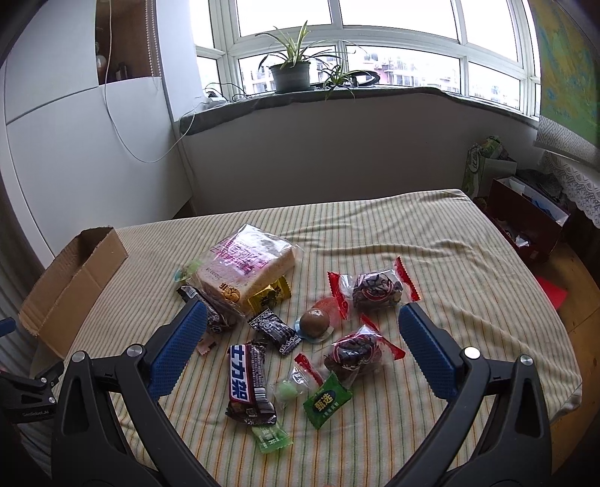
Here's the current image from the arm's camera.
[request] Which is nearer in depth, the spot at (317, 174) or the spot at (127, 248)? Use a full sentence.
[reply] Between the spot at (317, 174) and the spot at (127, 248), the one closer to the camera is the spot at (127, 248).
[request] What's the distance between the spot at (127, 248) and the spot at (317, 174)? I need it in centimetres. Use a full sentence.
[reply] The distance of the spot at (127, 248) from the spot at (317, 174) is about 62.2 cm.
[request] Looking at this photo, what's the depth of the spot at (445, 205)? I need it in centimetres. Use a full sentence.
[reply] The photo places the spot at (445, 205) at a depth of 34.4 cm.
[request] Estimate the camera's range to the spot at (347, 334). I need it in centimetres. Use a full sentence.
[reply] Relative to the camera, the spot at (347, 334) sits at a depth of 19.9 cm.
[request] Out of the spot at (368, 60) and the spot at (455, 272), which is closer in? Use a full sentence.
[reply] Of the two, the spot at (368, 60) and the spot at (455, 272), the one nearest the camera is the spot at (455, 272).
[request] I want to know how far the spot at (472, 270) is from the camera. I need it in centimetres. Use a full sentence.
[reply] In this image, the depth of the spot at (472, 270) is roughly 22.9 cm.
